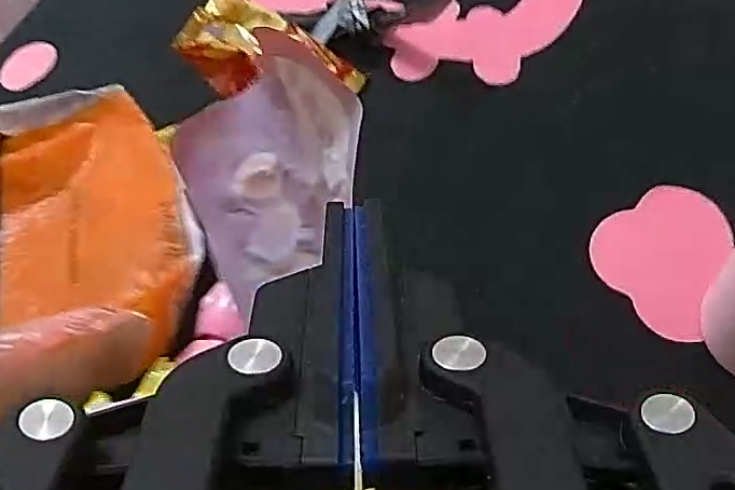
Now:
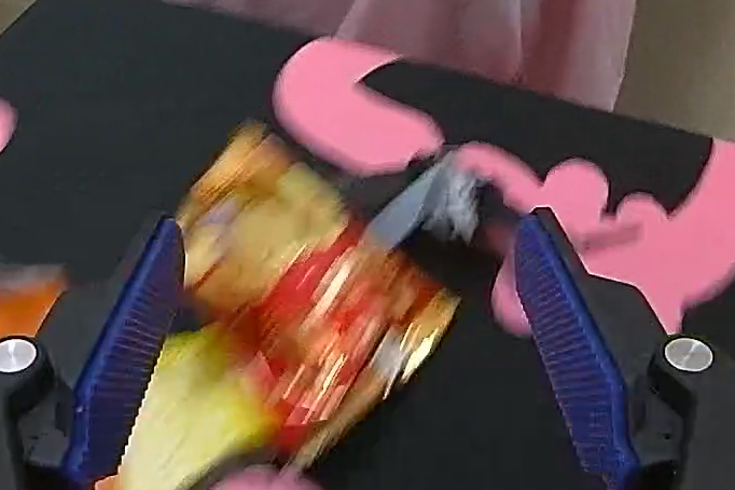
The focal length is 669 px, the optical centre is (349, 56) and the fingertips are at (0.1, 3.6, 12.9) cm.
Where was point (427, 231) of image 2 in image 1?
[342, 28]
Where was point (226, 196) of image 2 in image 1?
[214, 20]
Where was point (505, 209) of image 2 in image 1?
[390, 22]
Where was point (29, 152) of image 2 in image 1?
[74, 60]
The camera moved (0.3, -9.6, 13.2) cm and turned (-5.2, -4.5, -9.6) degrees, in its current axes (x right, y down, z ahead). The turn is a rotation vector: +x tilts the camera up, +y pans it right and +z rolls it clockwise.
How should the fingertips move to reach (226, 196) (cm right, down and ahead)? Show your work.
Same point in image 1: (214, 20)
Lens distortion: small
With the camera's turn undone = (214, 20) rotated by (5.2, 4.5, 9.6) degrees = (280, -58)
Shift in y = -58 - 196 = -254 px
Pixels from centre = -58 - 56 = -114 px
Depth = (focal length · move down - pixels from centre · move ahead) / shift = (669 · (-9.6) - (-114) · 13.2) / (-254) = (-6422.4 - (-1504.8)) / (-254) = -4917.6 / (-254) = 19.4 cm
Right of the camera ≈ -3.7 cm
Down from the camera ≈ 4.2 cm
From the fingertips = (right, down, depth) - fingertips = (-3.7, 4.2, 19.4) - (0.1, 3.6, 12.9) = (-3.8, 0.6, 6.5) cm
If I closed now, would that point be between the fingertips? no
